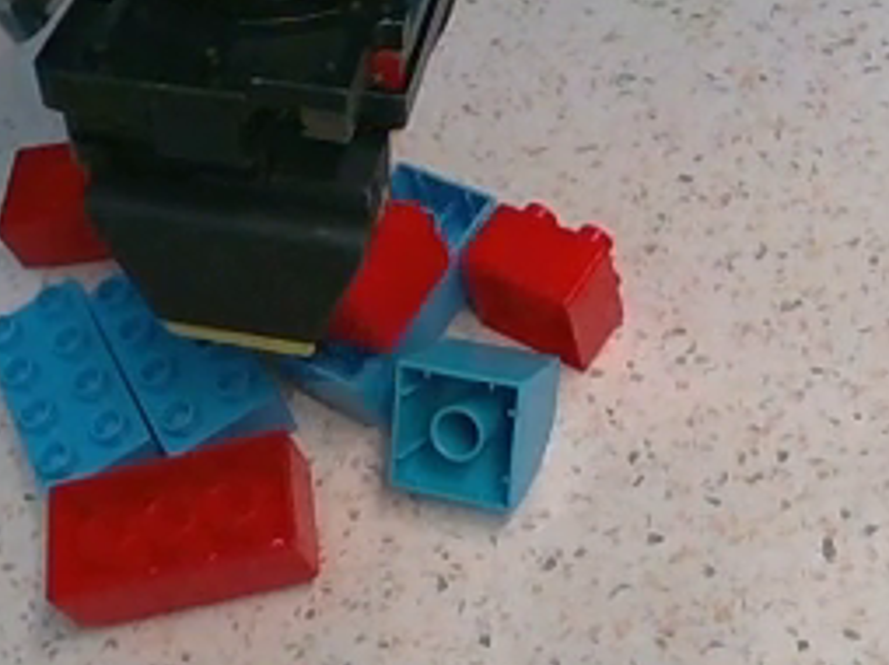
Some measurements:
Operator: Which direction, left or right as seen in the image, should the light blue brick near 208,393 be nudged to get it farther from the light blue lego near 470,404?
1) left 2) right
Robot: 1)
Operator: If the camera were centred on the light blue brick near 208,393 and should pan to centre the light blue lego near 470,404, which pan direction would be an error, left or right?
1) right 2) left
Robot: 2)
